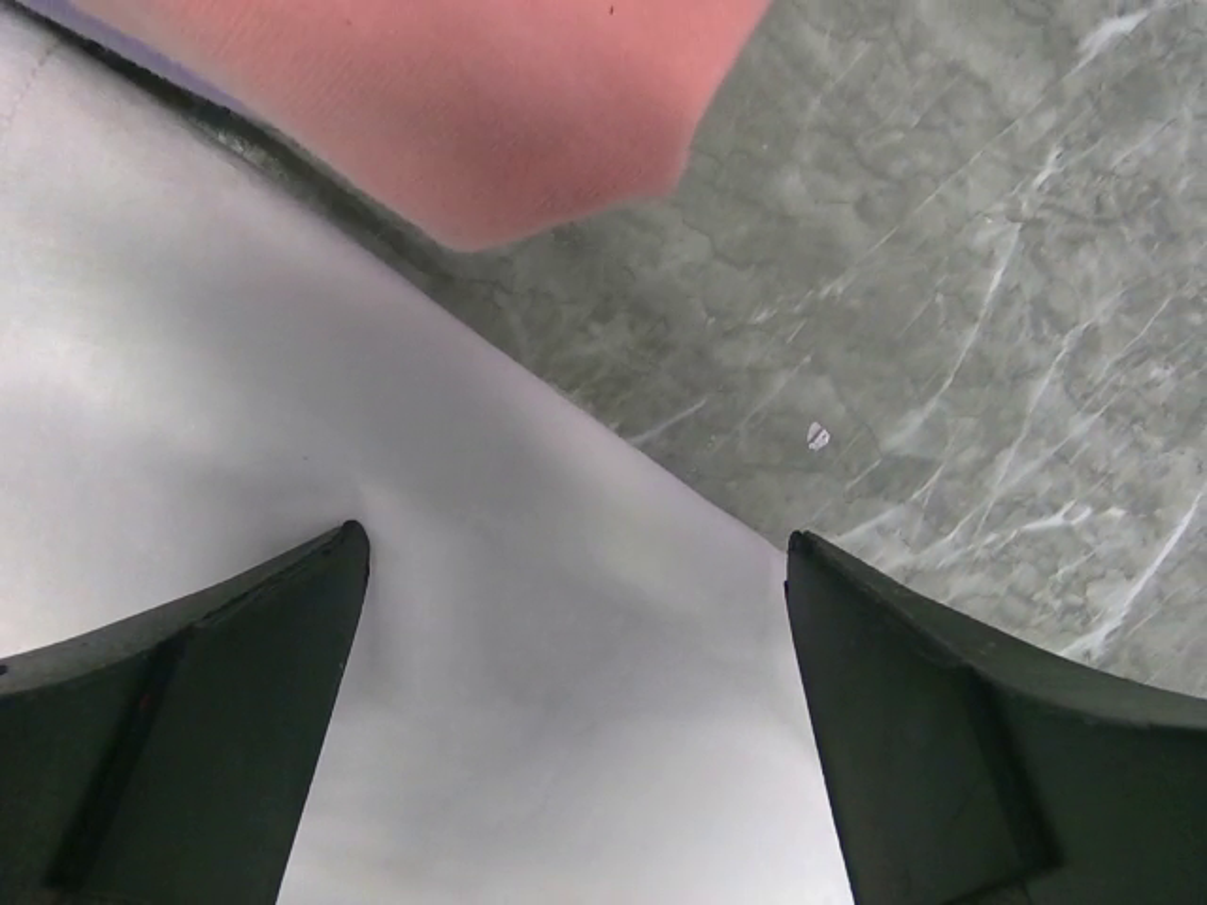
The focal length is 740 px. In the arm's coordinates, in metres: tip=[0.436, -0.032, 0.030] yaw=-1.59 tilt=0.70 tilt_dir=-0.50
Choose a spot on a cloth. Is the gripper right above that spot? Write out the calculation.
Cloth: at (500, 121)
Spot straight below the gripper: (548, 518)
Error right in the picture: about -0.025 m
Error up in the picture: about 0.070 m
Picture right, in the arm's axes = (cos(yaw), sin(yaw)) = (cos(-1.59), sin(-1.59)) = (-0.019, -1.000)
Picture up, in the arm's axes = (-sin(yaw), cos(yaw)) = (1.000, -0.019)
Move = error right * picture right + error up * picture up = -0.025 * (-0.019, -1.000) + 0.070 * (1.000, -0.019) = (0.070, 0.024) m
Target = tip + move = (0.436, -0.032) + (0.070, 0.024) = (0.506, -0.008) m
Distance to move = sqrt(0.070^2 + 0.024^2) = 0.074 m
Lined up (within 0.02 m)? 0.074 >= 0.02, so no
